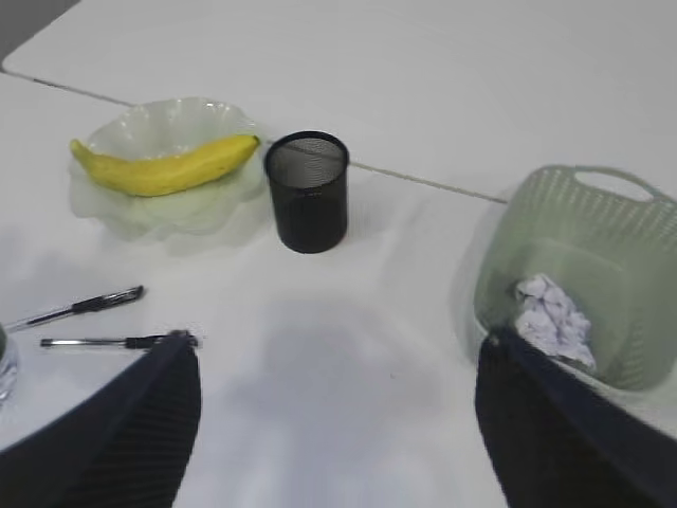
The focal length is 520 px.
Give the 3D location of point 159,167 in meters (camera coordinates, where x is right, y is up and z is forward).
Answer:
(-0.212, 0.077, 0.611)

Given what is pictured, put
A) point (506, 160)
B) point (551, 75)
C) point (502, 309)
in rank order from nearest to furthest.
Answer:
point (502, 309) → point (506, 160) → point (551, 75)

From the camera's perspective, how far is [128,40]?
859 mm

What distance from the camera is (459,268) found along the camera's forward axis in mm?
536

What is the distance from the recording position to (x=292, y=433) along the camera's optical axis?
0.44m

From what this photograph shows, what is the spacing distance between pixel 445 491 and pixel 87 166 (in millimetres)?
486

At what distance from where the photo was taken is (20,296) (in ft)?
1.80

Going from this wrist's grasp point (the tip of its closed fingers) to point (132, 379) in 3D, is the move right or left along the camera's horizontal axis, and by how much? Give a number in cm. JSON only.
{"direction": "left", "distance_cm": 3.5}

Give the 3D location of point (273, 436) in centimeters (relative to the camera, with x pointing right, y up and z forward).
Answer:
(-5.7, -17.2, 44.2)

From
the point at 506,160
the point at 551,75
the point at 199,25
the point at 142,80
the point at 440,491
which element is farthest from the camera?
the point at 199,25

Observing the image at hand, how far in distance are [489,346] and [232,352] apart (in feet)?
1.36

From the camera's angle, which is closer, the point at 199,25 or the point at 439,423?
the point at 439,423

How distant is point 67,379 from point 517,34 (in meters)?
0.74

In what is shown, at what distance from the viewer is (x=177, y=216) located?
1.984ft

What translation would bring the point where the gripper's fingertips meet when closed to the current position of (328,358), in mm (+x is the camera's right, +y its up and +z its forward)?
(-10, -90, 362)

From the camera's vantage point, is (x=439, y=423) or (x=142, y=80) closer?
(x=439, y=423)

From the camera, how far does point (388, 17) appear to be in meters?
0.84

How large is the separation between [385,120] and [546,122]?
0.20m

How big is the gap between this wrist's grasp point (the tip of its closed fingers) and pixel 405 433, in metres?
0.35

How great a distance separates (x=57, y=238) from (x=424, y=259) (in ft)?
1.36

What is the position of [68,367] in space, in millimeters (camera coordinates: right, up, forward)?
(-257, -127, 494)

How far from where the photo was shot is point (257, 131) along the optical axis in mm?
615

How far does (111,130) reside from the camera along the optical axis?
0.64 meters

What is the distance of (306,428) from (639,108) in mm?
568

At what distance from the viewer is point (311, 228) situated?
52.6 centimetres

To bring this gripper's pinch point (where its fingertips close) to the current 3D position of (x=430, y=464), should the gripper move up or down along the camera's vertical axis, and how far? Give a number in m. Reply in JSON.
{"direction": "down", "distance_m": 0.160}

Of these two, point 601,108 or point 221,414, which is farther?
point 601,108
